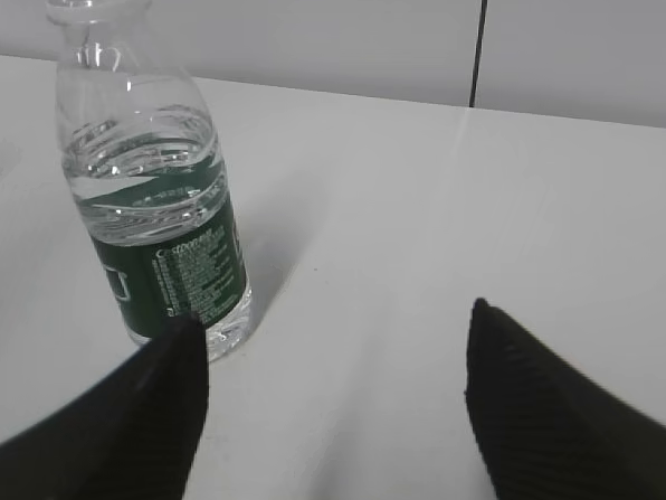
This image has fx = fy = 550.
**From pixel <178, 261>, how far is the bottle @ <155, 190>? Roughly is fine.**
3 centimetres

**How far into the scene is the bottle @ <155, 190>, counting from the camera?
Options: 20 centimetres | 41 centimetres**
20 centimetres

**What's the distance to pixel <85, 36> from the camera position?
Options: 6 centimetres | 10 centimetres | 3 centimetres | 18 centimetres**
18 centimetres

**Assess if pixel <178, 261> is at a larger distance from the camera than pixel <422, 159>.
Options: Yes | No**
No

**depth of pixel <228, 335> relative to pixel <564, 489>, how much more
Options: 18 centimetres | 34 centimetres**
18 centimetres

